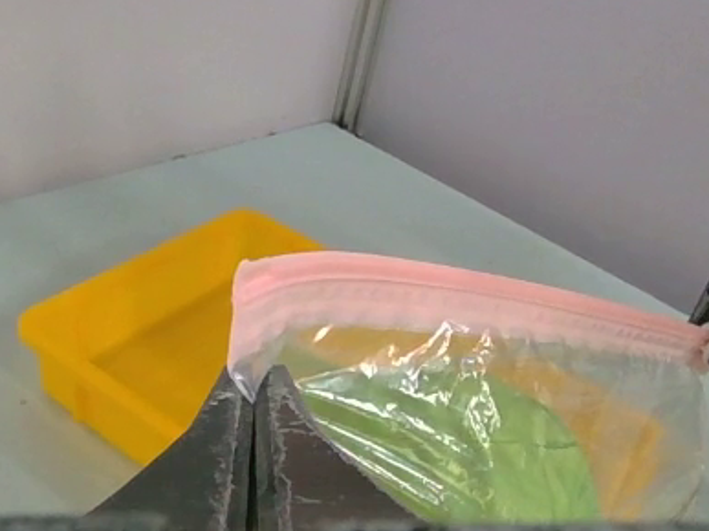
From where the picture was taken, the zipper at pixel x=473, y=290 is about nineteen centimetres away.
The range from the camera to the point at x=424, y=436 is nineteen centimetres.
The distance from the camera to the point at x=13, y=385 is fifty-two centimetres.
